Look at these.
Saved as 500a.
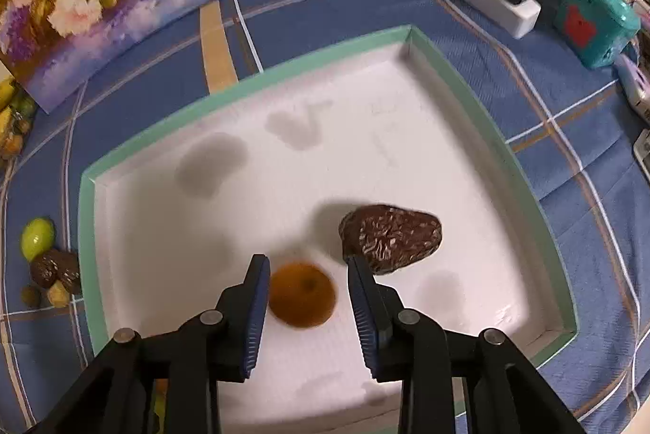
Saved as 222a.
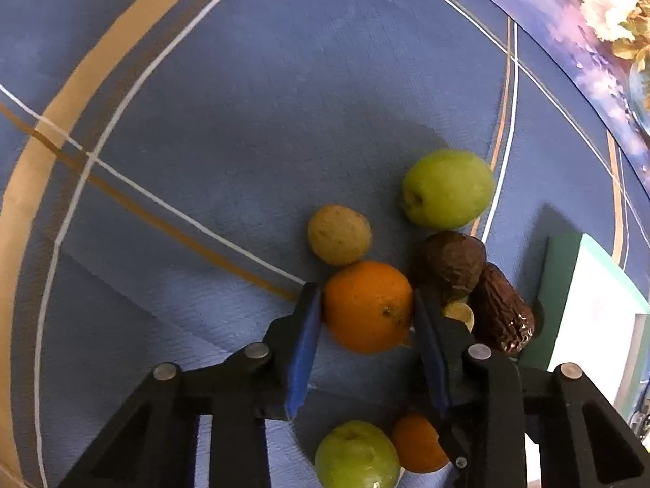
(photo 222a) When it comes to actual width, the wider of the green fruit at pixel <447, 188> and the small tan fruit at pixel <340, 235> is the green fruit.
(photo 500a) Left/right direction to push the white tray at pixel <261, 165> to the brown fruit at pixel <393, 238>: right.
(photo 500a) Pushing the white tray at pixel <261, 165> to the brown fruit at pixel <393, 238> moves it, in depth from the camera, closer
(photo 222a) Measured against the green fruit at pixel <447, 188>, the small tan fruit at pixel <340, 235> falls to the left in the image.
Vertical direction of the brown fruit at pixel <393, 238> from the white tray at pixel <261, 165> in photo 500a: down
